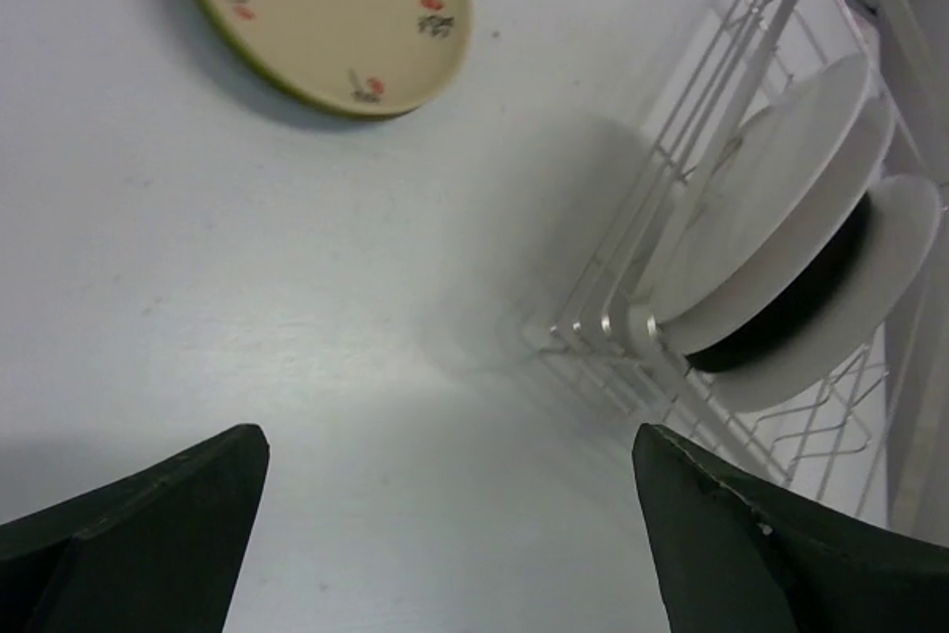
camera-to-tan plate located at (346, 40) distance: 303 mm.
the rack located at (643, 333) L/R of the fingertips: Right.
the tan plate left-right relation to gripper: Left.
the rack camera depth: 294 mm.
